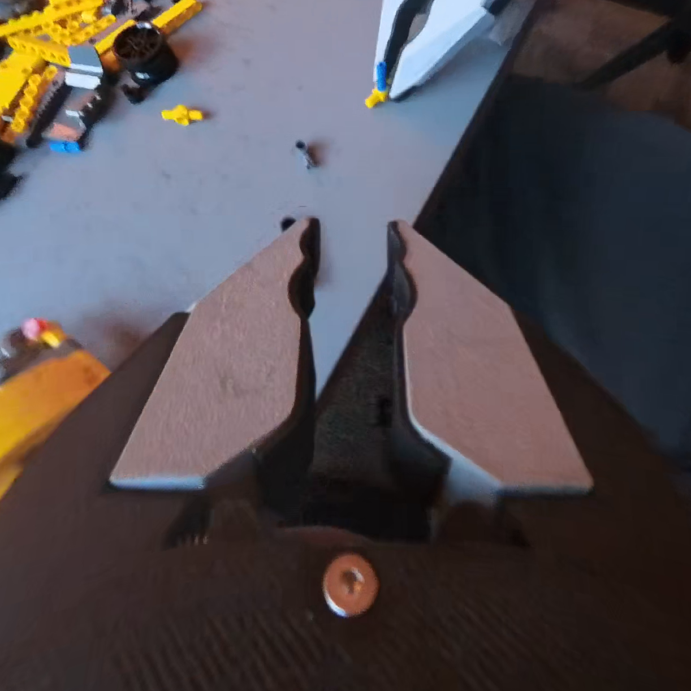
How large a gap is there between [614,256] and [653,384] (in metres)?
0.086

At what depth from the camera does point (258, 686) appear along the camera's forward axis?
0.050 meters

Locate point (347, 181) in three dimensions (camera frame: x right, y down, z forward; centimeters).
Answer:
(0.1, -8.8, 22.6)

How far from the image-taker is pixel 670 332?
0.282 m

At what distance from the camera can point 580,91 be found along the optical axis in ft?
1.096

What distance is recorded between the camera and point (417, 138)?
0.744 feet

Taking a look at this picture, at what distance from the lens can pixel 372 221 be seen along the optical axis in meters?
0.220

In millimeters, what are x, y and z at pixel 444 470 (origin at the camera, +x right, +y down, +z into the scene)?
(15, 17, 72)

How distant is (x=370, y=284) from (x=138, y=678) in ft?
0.585

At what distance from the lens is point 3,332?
0.230 meters

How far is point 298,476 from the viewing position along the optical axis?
83mm

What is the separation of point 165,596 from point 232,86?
0.267 metres

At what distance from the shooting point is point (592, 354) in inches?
11.75

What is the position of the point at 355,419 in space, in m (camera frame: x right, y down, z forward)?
(0.020, 0.114, 0.818)

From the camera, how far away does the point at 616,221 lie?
30.3 cm
